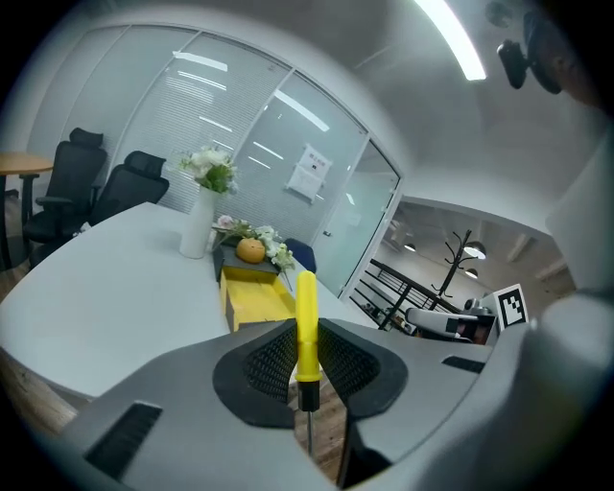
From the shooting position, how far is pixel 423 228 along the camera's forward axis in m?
3.54

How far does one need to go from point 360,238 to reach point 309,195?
3.874 feet

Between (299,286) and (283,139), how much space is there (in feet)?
4.85

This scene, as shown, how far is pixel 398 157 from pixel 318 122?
142.4 cm

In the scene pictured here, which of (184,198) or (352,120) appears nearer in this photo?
(184,198)

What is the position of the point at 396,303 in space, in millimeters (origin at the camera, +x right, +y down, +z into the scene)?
(1210, 759, 1694)

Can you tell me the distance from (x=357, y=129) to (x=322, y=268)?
216.1 cm

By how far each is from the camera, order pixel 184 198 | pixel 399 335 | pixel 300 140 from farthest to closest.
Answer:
pixel 300 140, pixel 184 198, pixel 399 335

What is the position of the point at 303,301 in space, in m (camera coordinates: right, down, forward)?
(-0.003, 0.045, 0.114)

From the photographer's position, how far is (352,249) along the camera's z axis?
7.403 ft

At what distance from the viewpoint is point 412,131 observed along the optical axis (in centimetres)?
173.3

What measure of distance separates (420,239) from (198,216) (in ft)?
16.22

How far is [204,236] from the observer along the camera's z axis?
16.98 inches

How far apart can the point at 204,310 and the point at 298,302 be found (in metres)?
0.30

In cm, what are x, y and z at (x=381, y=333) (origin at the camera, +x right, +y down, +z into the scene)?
(4.5, 5.2, 7.4)

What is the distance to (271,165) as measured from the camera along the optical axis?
120.0cm

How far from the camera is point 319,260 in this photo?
2.52m

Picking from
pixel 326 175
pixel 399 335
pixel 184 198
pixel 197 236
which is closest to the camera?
pixel 399 335

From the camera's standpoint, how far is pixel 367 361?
5.6 centimetres

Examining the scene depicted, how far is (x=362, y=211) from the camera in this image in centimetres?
222.7

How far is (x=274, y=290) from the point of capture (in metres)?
0.49

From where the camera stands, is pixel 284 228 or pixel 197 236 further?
pixel 284 228

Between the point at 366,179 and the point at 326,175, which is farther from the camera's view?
the point at 366,179
